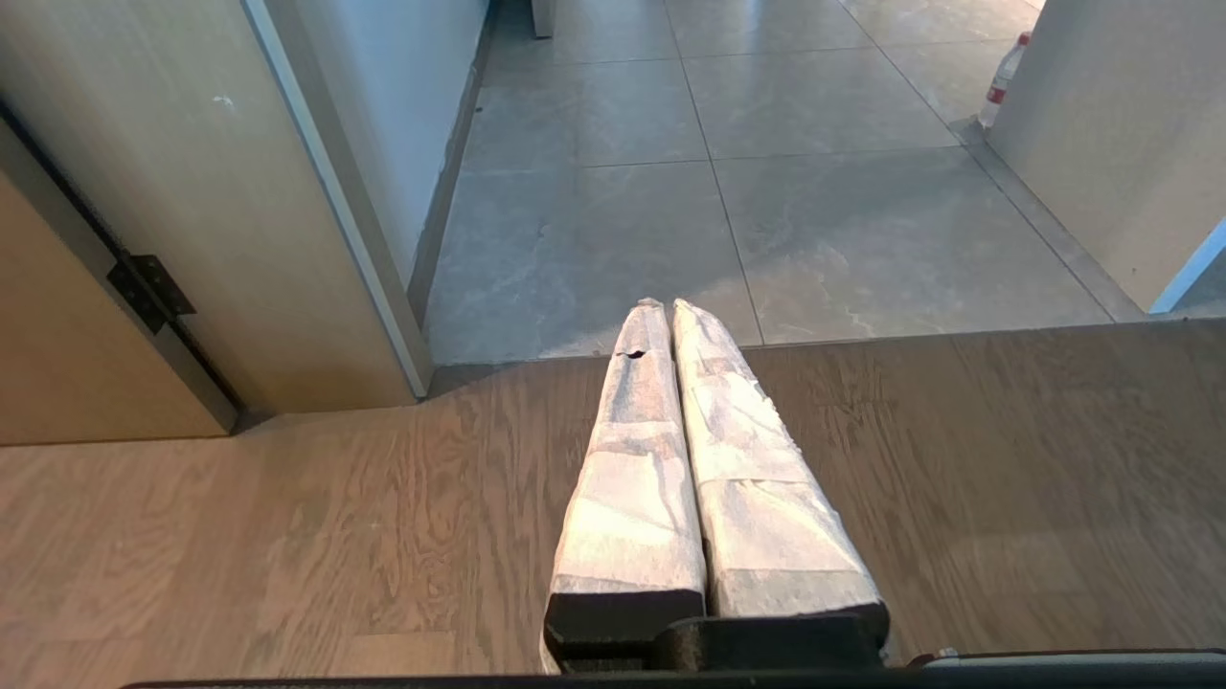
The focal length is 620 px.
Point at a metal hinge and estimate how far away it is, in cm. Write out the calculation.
Position in the image: (138, 276)
Edge pixels: (126, 260), (169, 319)
Size in pixels = √((169 − 126)² + (319 − 260)²) = 73 px
Real size ≈ 8.8 cm
Depth = focal length × real size ÷ size in pixels = 620 × 8.8 ÷ 73 = 74.7 cm
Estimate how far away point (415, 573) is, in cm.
78.9
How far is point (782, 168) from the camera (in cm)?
141.5
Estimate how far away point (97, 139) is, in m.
0.649
